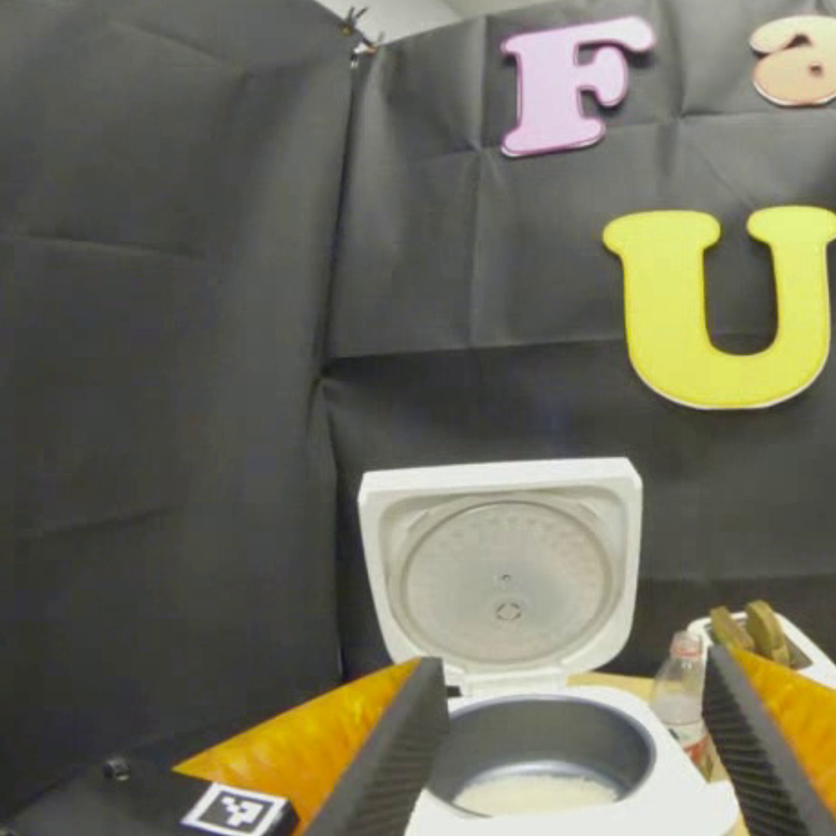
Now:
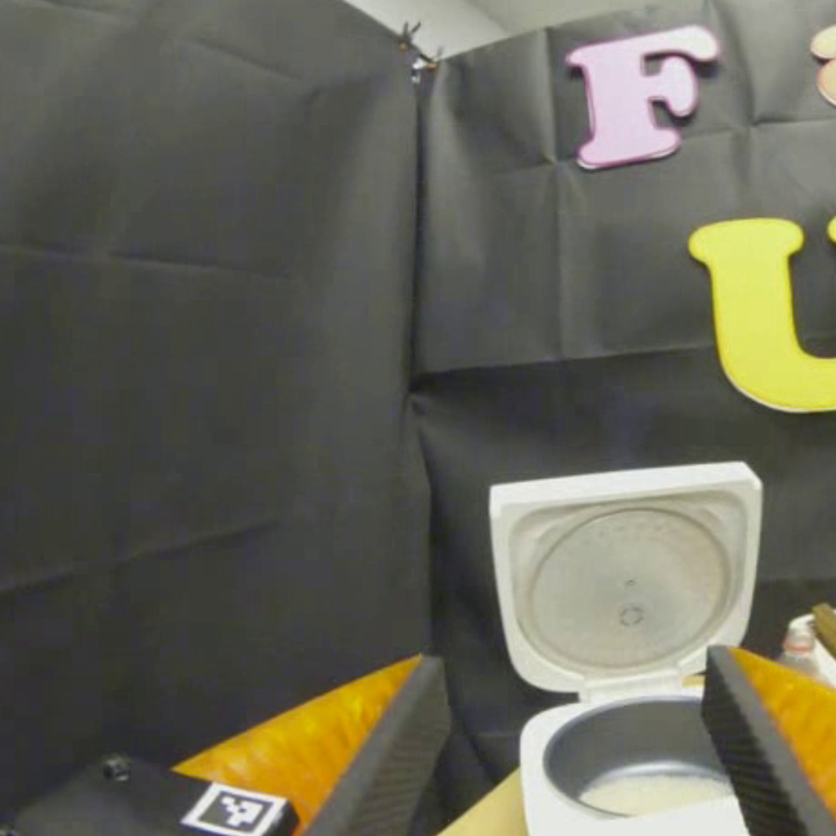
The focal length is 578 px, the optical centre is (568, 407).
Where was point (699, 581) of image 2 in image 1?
[579, 578]
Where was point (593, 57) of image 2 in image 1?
[528, 45]
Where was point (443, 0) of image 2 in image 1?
out of view
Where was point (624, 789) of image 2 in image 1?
[503, 789]
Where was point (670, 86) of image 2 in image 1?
[601, 75]
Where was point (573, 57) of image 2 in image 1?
[509, 44]
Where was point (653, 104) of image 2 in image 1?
[582, 93]
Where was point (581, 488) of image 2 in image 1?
[455, 478]
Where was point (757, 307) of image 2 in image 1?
[668, 300]
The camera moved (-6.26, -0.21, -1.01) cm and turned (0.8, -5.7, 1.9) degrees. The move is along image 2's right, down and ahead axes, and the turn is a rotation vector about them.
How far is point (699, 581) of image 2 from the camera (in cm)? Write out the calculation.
In image 1: (579, 578)
Lens distortion: too large to triangulate
Depth ~ 55.1 cm
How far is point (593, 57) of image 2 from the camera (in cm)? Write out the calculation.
In image 1: (528, 45)
Lens distortion: too large to triangulate
Depth ~ 99.8 cm
